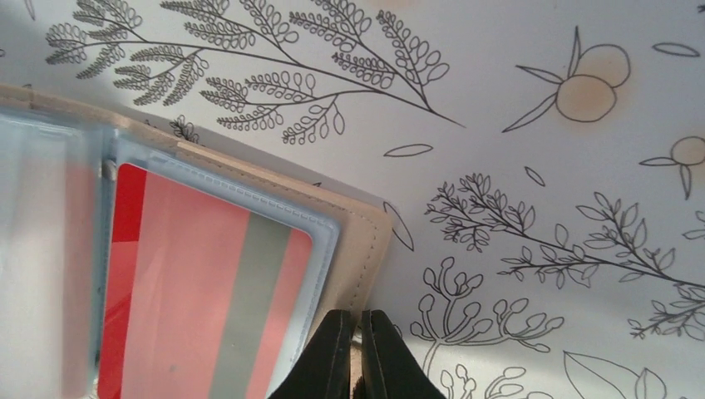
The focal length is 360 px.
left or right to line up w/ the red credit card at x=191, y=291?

Left

